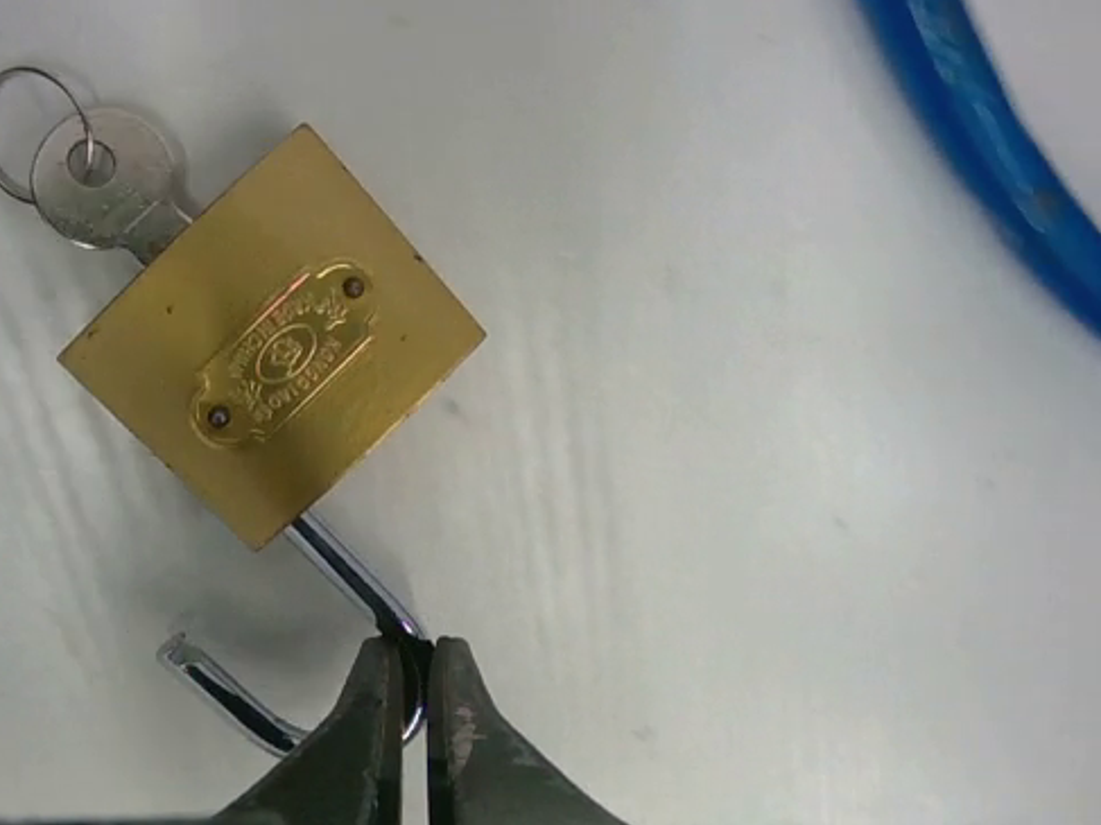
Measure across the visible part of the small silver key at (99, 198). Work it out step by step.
Physical size ~ 2.0 cm
Endpoints: (63, 234), (161, 137)
Size in the image = sqrt((161 - 63)**2 + (234 - 137)**2) = 138 px
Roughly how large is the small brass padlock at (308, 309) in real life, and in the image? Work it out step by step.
Physical size ~ 4.4 cm
Endpoints: (160, 457), (392, 226)
Size in the image = sqrt((392 - 160)**2 + (457 - 226)**2) = 327 px
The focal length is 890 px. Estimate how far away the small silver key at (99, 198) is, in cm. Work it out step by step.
Depth = focal length * physical size / size in the image = 890 * 2.0 / 138 = 12.9 cm
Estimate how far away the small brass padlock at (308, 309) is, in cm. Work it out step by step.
Depth = focal length * physical size / size in the image = 890 * 4.4 / 327 = 12.0 cm
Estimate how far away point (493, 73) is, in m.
0.132
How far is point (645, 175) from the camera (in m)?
0.142
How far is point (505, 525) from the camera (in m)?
0.159
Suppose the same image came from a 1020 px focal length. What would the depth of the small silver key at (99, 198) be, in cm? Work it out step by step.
Depth = focal length * physical size / size in the image = 1020 * 2.0 / 138 = 14.8 cm
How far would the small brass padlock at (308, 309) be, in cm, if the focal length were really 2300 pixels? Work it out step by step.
Depth = focal length * physical size / size in the image = 2300 * 4.4 / 327 = 30.9 cm
